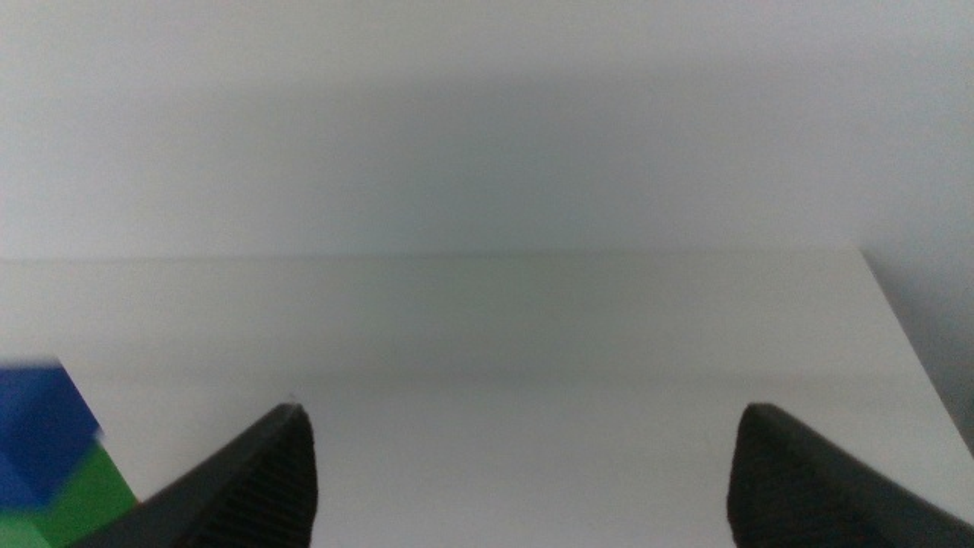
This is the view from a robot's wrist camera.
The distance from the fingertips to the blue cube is 29.0 cm.
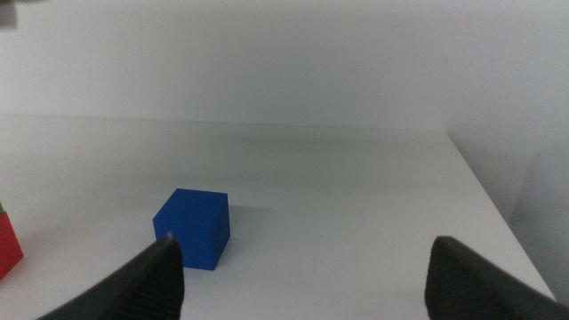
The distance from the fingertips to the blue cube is 24.1 cm.
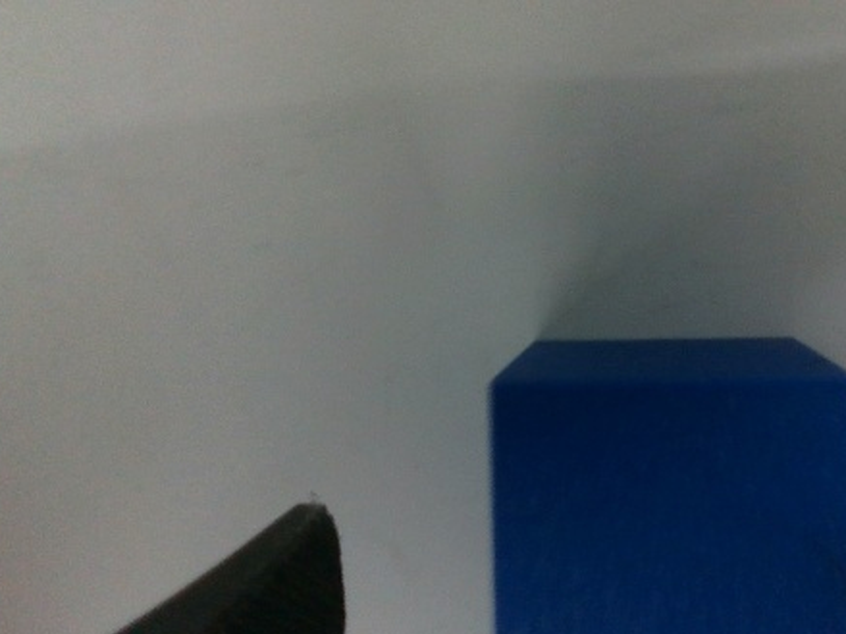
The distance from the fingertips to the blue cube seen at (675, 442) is 2.2 cm.
